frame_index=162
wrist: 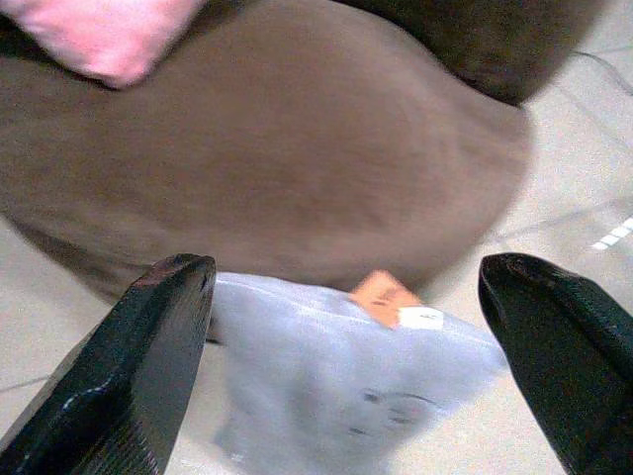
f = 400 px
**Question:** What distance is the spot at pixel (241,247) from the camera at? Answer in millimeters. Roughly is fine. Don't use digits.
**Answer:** Three hundred eighty-one millimetres

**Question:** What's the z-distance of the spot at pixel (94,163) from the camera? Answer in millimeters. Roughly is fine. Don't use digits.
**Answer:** Three hundred ninety-two millimetres

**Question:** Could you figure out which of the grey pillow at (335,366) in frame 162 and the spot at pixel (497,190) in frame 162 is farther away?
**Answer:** The spot at pixel (497,190) in frame 162

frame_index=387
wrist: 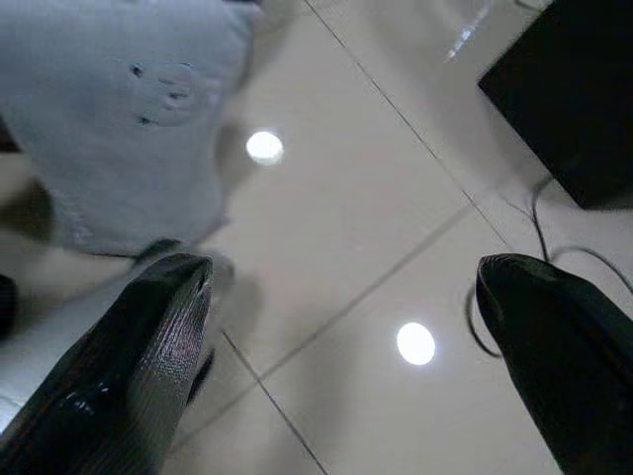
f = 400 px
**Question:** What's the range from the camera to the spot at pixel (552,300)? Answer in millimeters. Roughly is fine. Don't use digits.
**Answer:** Seventy-three millimetres

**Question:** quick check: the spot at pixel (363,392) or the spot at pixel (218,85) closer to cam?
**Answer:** The spot at pixel (218,85)

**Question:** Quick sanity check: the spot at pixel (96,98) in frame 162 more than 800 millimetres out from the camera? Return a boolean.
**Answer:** False

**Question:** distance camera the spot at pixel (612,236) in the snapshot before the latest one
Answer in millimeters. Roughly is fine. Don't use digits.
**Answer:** Nine hundred ten millimetres

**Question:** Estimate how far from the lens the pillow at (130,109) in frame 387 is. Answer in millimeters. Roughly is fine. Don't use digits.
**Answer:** Four hundred four millimetres

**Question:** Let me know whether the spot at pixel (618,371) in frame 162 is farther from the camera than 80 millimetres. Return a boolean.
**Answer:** False

